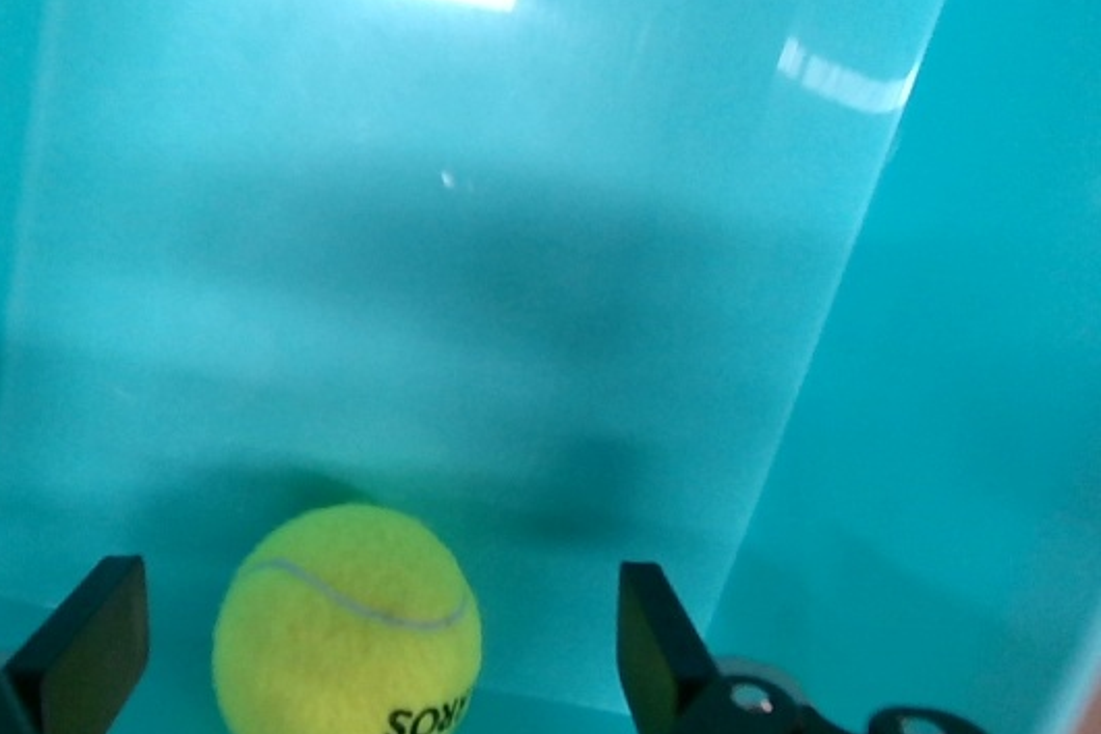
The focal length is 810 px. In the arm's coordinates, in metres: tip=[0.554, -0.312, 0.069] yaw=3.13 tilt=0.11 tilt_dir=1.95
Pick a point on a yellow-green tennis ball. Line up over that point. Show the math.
Yellow-green tennis ball: pixel (351, 639)
Where the gripper would land: (392, 447)
Error right in the picture: about -0.010 m
Error up in the picture: about -0.024 m
Picture right, in the arm's axes = (cos(yaw), sin(yaw)) = (cos(3.13), sin(3.13)) = (-1.000, 0.012)
Picture up, in the arm's axes = (-sin(yaw), cos(yaw)) = (-0.012, -1.000)
Move = error right * picture right + error up * picture up = -0.010 * (-1.000, 0.012) + (-0.024) * (-0.012, -1.000) = (0.010, 0.024) m
Target = tip + move = (0.554, -0.312) + (0.010, 0.024) = (0.564, -0.288) m
Distance to move = sqrt(0.010^2 + 0.024^2) = 0.026 m
Lined up before the move (within 0.02 m)? 0.026 >= 0.02, so no
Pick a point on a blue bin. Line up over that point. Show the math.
Blue bin: pixel (936, 307)
Where the gripper would land: (392, 447)
Error right in the picture: about 0.133 m
Error up in the picture: about 0.047 m
Picture right, in the arm's axes = (cos(yaw), sin(yaw)) = (cos(3.13), sin(3.13)) = (-1.000, 0.012)
Picture up, in the arm's axes = (-sin(yaw), cos(yaw)) = (-0.012, -1.000)
Move = error right * picture right + error up * picture up = 0.133 * (-1.000, 0.012) + 0.047 * (-0.012, -1.000) = (-0.134, -0.045) m
Target = tip + move = (0.554, -0.312) + (-0.134, -0.045) = (0.420, -0.357) m
Distance to move = sqrt((-0.134)^2 + (-0.045)^2) = 0.141 m
Lined up before the move (within 0.02 m)? 0.141 >= 0.02, so no
